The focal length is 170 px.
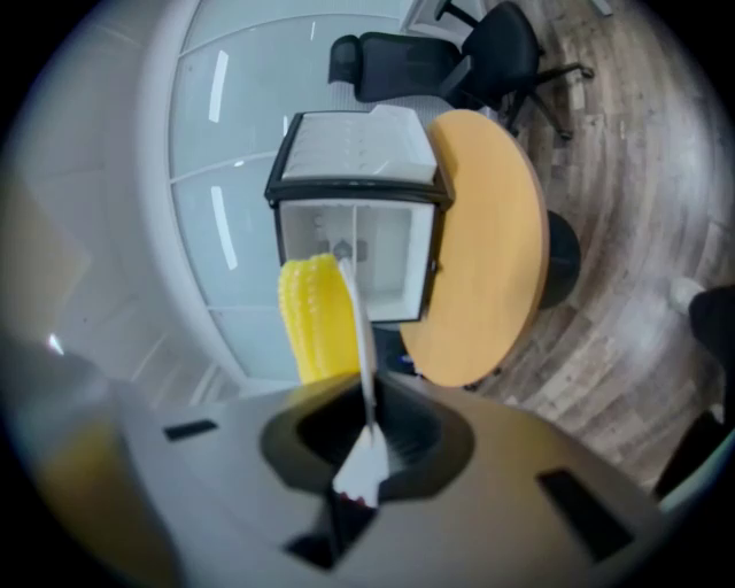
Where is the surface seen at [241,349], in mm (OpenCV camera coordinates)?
(-1354, 634, 1531)

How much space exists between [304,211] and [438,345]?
64.6 centimetres

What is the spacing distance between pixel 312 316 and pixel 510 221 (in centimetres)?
34.5

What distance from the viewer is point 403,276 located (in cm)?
72.1

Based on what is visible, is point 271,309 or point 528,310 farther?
point 271,309

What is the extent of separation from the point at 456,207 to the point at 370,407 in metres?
0.48

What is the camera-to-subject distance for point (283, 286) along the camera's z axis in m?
0.11

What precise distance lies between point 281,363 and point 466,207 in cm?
202.5

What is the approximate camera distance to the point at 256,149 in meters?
0.76

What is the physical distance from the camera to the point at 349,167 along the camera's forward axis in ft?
1.21

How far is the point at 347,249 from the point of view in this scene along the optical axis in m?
0.66

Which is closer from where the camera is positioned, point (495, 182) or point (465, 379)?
point (495, 182)

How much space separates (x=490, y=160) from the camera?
25.7cm

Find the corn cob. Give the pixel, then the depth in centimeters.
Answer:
(312,317), 10.5 centimeters

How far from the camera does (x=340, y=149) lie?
1.277 feet

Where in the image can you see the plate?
(362, 333)

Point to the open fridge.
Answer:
[356,248]

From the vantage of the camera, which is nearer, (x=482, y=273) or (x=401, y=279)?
(x=482, y=273)

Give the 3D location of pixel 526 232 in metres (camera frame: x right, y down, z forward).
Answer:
(0.251, -0.092, 0.215)

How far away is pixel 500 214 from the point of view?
10.46 inches
